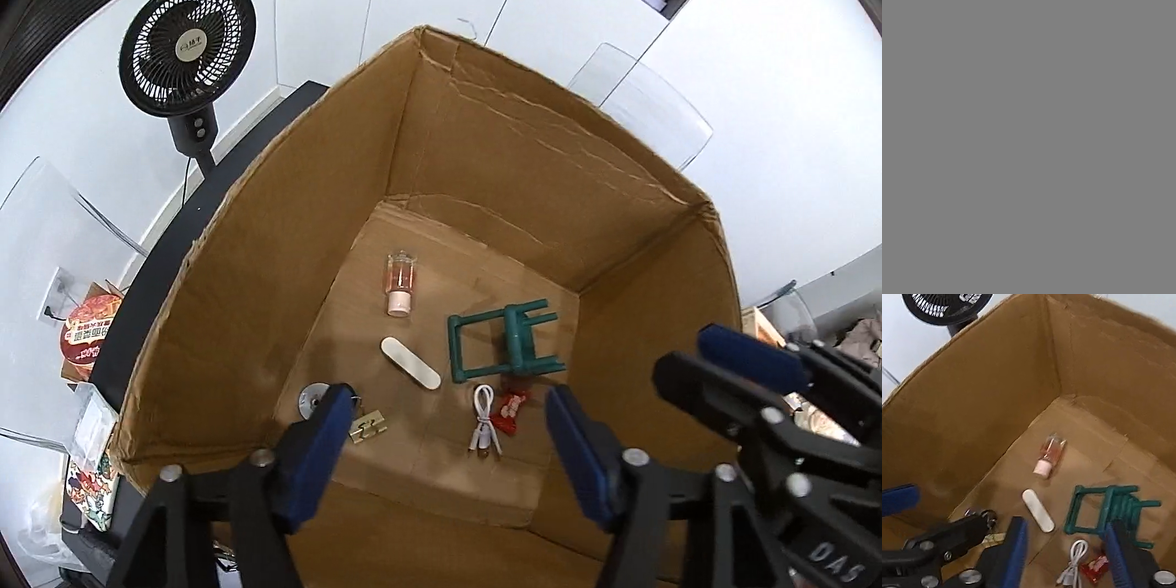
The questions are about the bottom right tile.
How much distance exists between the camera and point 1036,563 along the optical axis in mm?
318

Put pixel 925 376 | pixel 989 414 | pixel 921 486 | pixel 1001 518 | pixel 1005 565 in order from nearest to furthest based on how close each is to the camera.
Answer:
pixel 1005 565, pixel 925 376, pixel 921 486, pixel 989 414, pixel 1001 518

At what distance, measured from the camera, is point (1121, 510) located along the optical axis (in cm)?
29.8

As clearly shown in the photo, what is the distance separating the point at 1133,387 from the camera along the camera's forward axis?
0.290 m

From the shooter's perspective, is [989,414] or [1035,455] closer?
[989,414]

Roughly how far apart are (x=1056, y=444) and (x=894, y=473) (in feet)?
0.695

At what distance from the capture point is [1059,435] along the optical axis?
1.296ft

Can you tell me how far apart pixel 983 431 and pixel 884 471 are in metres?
0.136

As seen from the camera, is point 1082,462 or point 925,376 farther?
point 1082,462

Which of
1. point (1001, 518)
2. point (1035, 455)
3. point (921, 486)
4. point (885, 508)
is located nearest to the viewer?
point (885, 508)

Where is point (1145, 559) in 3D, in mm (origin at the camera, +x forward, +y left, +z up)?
(84, -41, -42)

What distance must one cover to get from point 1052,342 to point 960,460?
185mm

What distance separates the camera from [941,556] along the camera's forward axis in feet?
0.376

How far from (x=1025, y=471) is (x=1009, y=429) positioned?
63 millimetres

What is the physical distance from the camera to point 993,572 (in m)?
0.083

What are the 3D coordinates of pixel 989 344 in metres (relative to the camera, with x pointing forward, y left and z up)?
(0.263, 0.042, 0.099)

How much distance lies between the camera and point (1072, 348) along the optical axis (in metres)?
0.317

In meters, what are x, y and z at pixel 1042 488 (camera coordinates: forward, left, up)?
(0.363, -0.018, -0.064)

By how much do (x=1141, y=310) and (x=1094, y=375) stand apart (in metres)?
1.072

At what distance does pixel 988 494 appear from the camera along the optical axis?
376 millimetres

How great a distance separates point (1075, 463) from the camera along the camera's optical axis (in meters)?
0.370

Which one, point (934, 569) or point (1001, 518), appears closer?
point (934, 569)

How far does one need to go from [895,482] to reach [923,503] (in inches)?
2.41
